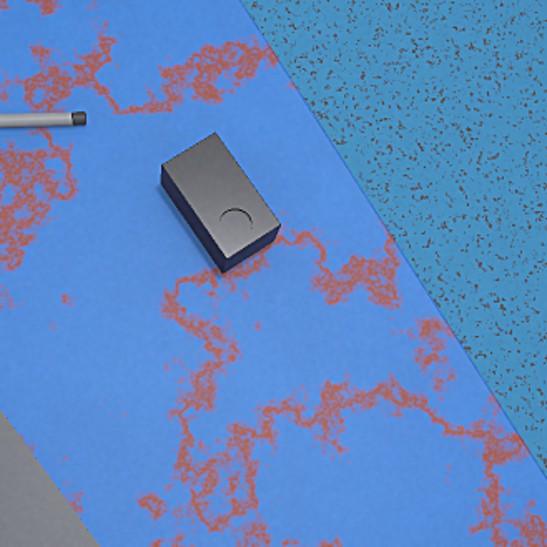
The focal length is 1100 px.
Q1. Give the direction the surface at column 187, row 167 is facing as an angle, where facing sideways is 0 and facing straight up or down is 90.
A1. 90°

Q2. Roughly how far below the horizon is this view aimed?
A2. 74°

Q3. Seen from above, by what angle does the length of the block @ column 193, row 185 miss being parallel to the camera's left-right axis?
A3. 55°

